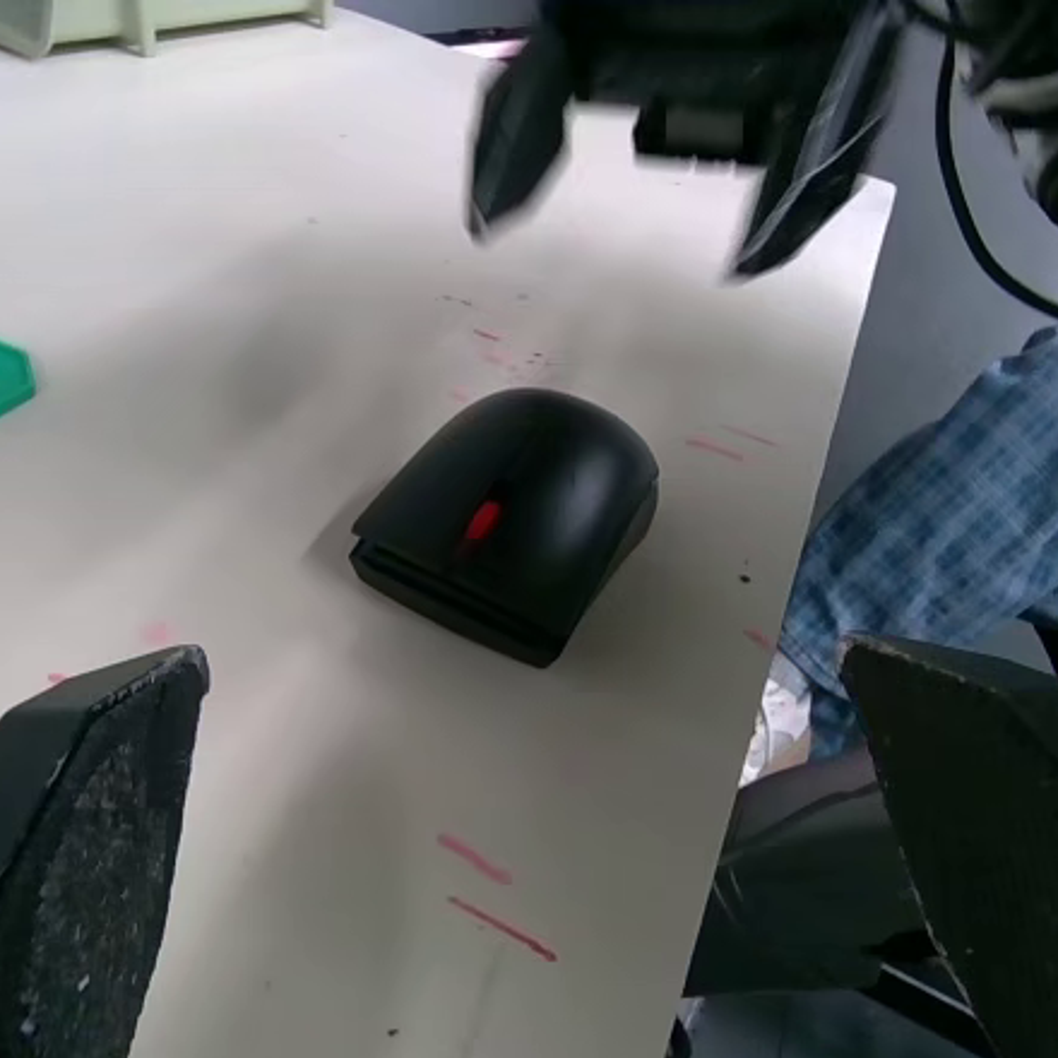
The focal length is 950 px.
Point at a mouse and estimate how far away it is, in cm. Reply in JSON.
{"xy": [508, 522], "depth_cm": 23.2}
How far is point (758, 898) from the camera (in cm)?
45.9
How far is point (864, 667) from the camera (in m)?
0.102
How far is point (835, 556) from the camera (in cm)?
93.3
